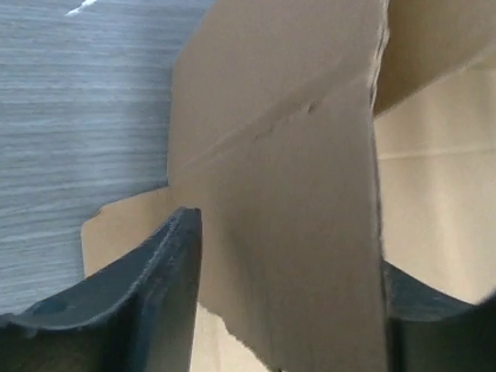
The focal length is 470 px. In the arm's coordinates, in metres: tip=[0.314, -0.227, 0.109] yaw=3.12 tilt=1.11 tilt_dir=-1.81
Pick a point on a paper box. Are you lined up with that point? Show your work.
Paper box: at (337, 146)
Going straight down, the gripper lands at: (183, 236)
Offset right in the picture ≈ -0.011 m, ignoring height (the point only appears right of the landing spot because of the viewpoint)
Offset up in the picture ≈ 0.010 m
Picture right, in the arm's axes = (cos(yaw), sin(yaw)) = (cos(3.12), sin(3.12)) = (-1.000, 0.022)
Picture up, in the arm's axes = (-sin(yaw), cos(yaw)) = (-0.022, -1.000)
Move = offset right × picture right + offset up × picture up = -0.011 × (-1.000, 0.022) + 0.010 × (-0.022, -1.000) = (0.011, -0.010) m
Goal = tip + move = (0.314, -0.227) + (0.011, -0.010) = (0.325, -0.237) m
Length of the move = √(0.011² + (-0.010)²) = 0.015 m
Lined up (within 0.02 m)? 0.015 < 0.02, so yes
